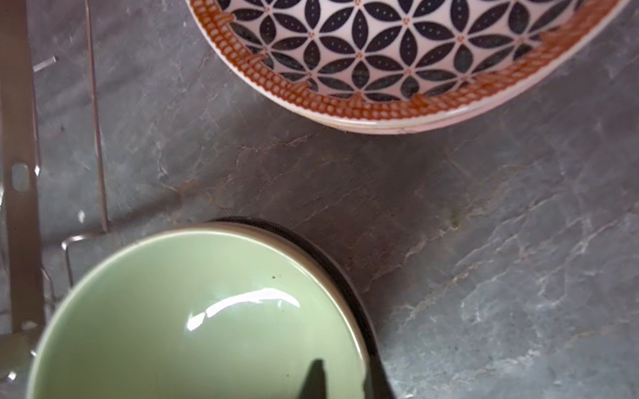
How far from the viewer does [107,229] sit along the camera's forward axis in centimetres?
25.1

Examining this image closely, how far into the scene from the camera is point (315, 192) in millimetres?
192

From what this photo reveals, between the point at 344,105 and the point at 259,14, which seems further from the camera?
the point at 259,14

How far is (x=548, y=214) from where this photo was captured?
148mm

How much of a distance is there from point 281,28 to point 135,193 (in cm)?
15.0

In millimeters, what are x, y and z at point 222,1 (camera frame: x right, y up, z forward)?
(-45, 87, 161)

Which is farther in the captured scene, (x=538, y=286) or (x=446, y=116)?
(x=538, y=286)

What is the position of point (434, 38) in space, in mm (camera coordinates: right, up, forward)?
(52, 68, 149)

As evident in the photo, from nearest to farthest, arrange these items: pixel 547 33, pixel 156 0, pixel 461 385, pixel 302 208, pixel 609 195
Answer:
1. pixel 547 33
2. pixel 609 195
3. pixel 461 385
4. pixel 302 208
5. pixel 156 0

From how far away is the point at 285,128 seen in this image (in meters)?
0.200

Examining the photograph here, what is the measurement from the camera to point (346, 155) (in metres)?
0.185

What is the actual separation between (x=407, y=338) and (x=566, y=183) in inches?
3.92

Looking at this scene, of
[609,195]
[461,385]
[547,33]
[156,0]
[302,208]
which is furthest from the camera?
[156,0]

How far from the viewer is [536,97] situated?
0.493 ft

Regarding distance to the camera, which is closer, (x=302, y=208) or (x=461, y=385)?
(x=461, y=385)

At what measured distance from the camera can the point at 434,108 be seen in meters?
0.122

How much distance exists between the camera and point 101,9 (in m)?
0.262

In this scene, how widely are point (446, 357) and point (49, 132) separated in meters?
0.317

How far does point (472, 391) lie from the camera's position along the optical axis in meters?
0.160

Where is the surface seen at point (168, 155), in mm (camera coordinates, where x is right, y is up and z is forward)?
(-99, 28, 234)

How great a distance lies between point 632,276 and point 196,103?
9.57 inches

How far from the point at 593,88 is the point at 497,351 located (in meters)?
0.117

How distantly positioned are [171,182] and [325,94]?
5.36 inches
